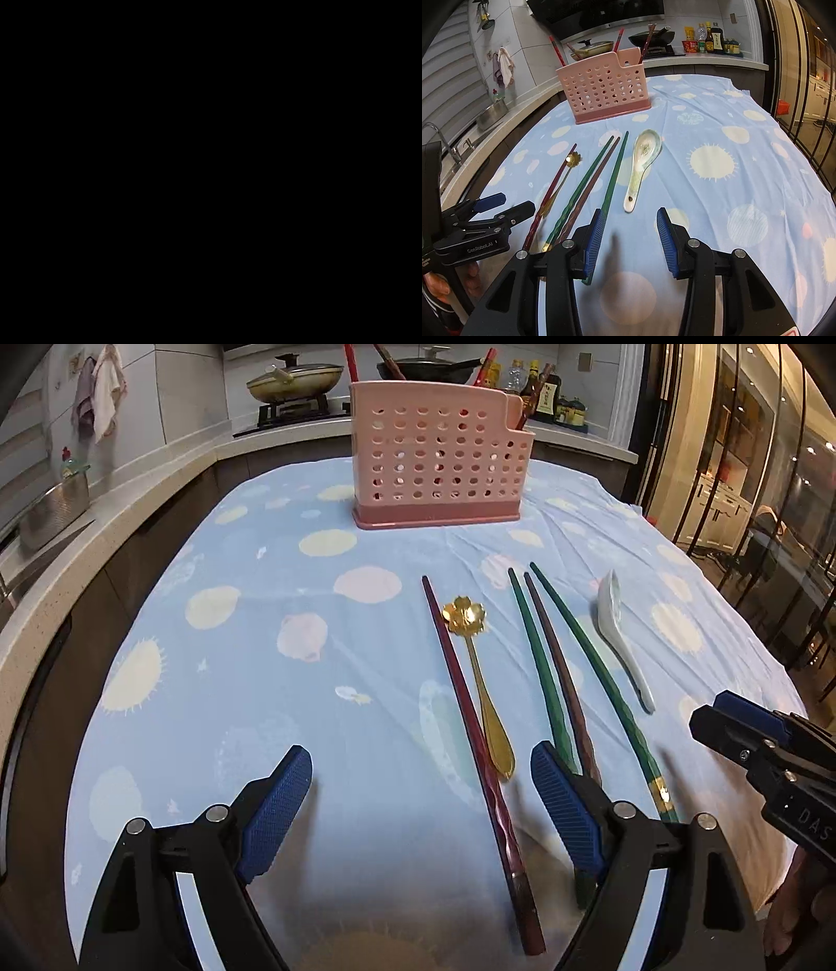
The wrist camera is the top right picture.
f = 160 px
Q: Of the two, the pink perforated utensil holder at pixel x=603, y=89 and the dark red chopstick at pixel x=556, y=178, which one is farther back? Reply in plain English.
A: Comparing the dark red chopstick at pixel x=556, y=178 and the pink perforated utensil holder at pixel x=603, y=89, the more distant object is the pink perforated utensil holder.
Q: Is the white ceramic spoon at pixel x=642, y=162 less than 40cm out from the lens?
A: Yep
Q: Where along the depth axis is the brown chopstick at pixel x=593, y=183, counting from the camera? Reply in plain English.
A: Relative to the camera, the brown chopstick at pixel x=593, y=183 sits at a depth of 20.3cm.
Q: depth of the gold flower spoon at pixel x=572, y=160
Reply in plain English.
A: The gold flower spoon at pixel x=572, y=160 lies at roughly 24.1cm from the camera.
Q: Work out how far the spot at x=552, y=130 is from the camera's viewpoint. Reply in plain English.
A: The distance between the lens and the spot at x=552, y=130 is 37.5cm.
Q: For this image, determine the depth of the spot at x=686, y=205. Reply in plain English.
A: Seen from the camera, the spot at x=686, y=205 lies at a depth of 15.3cm.
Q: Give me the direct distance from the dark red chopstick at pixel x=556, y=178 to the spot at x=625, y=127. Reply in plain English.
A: As the crow flies, the dark red chopstick at pixel x=556, y=178 to the spot at x=625, y=127 is 15.3cm.
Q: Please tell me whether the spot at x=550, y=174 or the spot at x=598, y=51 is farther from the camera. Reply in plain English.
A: Checking the spot at x=550, y=174 against the spot at x=598, y=51, the farther from the camera turns out to be the spot at x=598, y=51.
